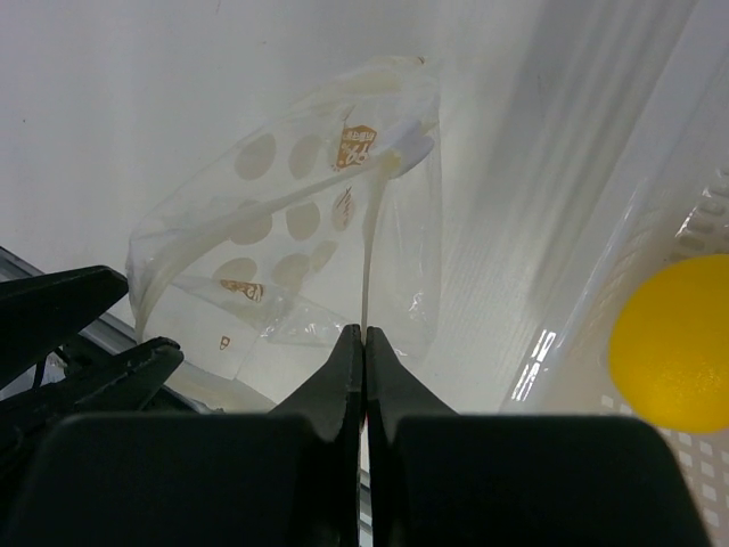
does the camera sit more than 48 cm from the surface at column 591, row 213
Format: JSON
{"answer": false}
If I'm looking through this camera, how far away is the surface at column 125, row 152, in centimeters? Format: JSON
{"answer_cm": 39.6}
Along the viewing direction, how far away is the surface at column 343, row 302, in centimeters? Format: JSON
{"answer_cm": 33.2}
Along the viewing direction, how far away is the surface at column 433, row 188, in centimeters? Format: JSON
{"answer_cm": 28.1}
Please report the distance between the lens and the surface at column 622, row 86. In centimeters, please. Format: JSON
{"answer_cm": 22.4}
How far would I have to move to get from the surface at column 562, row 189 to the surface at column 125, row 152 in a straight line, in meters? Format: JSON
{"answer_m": 0.363}
